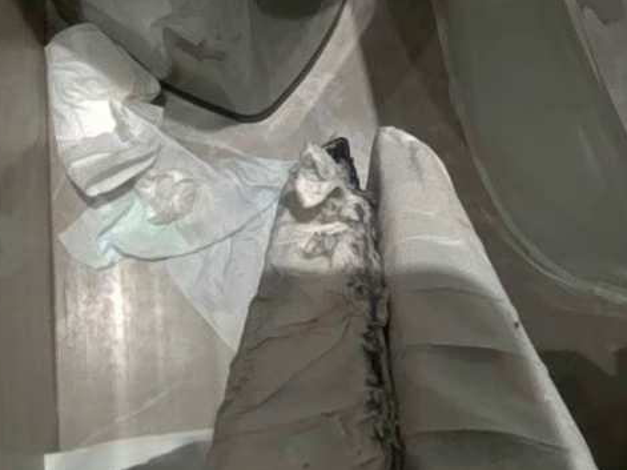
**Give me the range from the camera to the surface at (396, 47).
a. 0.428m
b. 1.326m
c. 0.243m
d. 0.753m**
d.

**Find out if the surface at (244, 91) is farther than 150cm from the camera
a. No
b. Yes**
a.

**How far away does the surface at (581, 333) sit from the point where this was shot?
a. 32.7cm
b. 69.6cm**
b.

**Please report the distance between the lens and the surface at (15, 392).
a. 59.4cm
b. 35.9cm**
a.

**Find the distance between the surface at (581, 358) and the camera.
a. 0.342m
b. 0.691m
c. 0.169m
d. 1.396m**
b.

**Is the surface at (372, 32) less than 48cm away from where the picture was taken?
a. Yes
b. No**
b.

